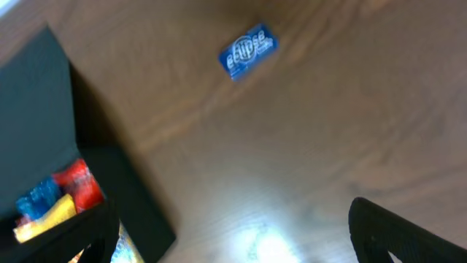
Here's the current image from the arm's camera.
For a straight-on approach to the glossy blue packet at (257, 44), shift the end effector 3.2 cm right and 4.5 cm up.
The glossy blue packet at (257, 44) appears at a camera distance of 30.9 cm.
